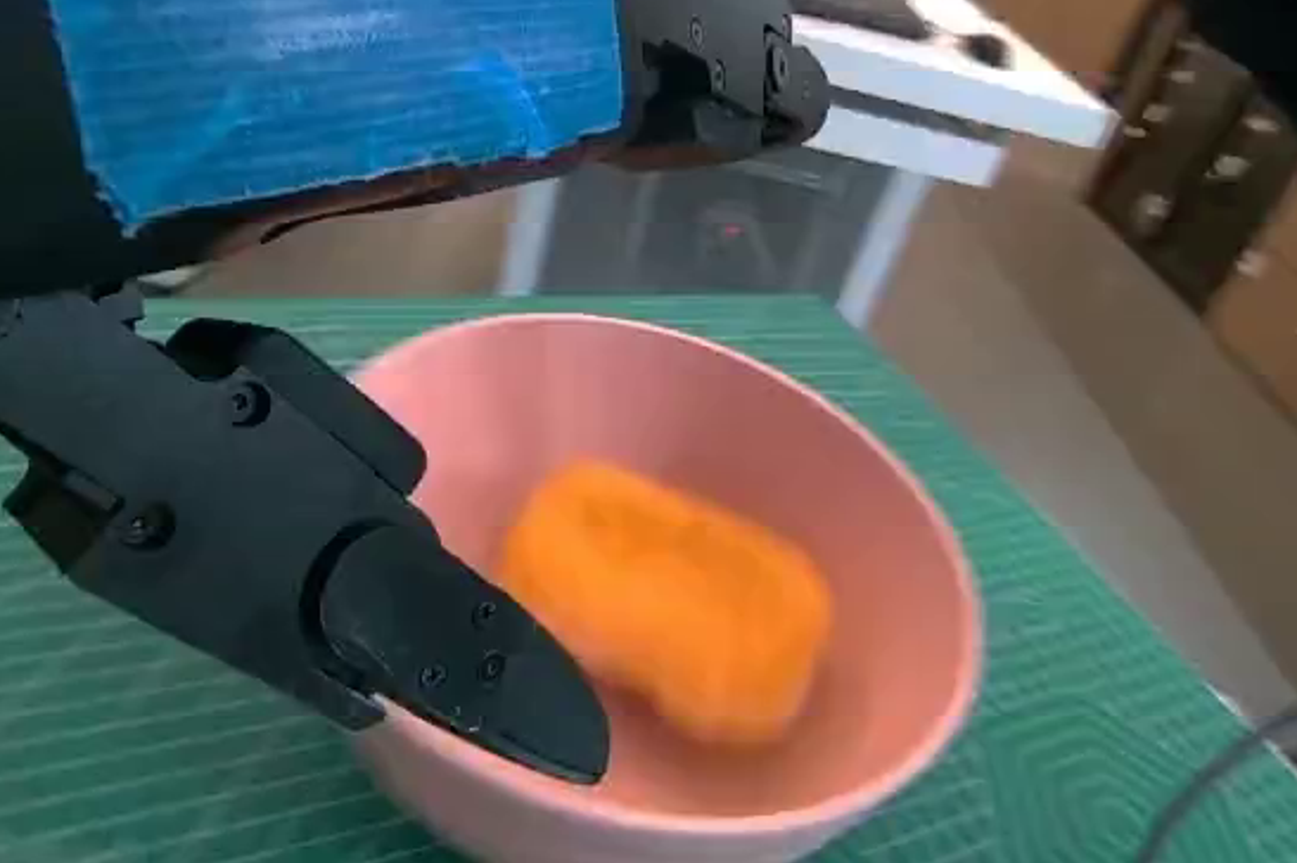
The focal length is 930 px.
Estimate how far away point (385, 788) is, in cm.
22.6
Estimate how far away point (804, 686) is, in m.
0.285
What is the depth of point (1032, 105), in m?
1.068
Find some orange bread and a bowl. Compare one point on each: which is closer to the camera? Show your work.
Orange bread: pixel (674, 596), depth ≈ 29.4 cm
Bowl: pixel (506, 399), depth ≈ 33.0 cm
Depths: 29.4 < 33.0
Closer to the camera: orange bread
